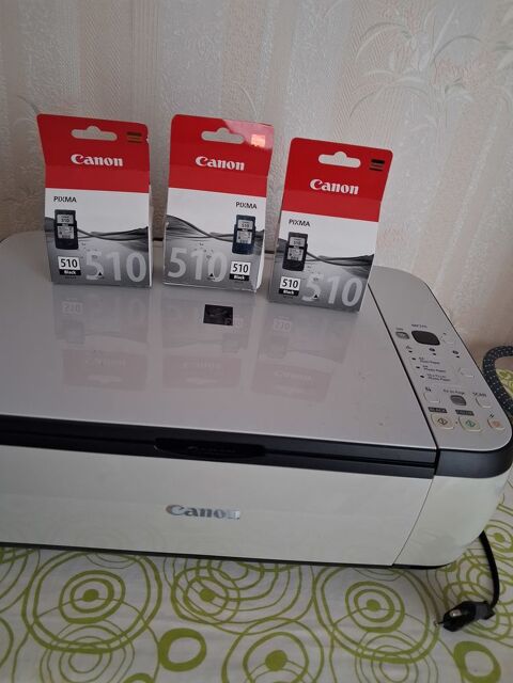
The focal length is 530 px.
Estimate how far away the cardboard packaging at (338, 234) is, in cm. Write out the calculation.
Opposite edges: (340, 142), (317, 307)
True size ≈ 15.0 cm
Apparent size = √((340 − 317)² + (307 − 142)²) = 167 px
Distance = focal length × true size / apparent size = 530 × 15.0 / 167 = 47.6 cm
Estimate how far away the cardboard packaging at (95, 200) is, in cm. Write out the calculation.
Opposite edges: (90, 118), (96, 284)
True size ≈ 14.5 cm
Apparent size = √((96 − 90)² + (284 − 118)²) = 166 px
Distance = focal length × true size / apparent size = 530 × 14.5 / 166 = 46.3 cm
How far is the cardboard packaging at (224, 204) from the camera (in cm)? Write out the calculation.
Opposite edges: (221, 118), (210, 287)
True size ≈ 15.5 cm
Apparent size = √((221 − 210)² + (287 − 118)²) = 169 px
Distance = focal length × true size / apparent size = 530 × 15.5 / 169 = 48.6 cm
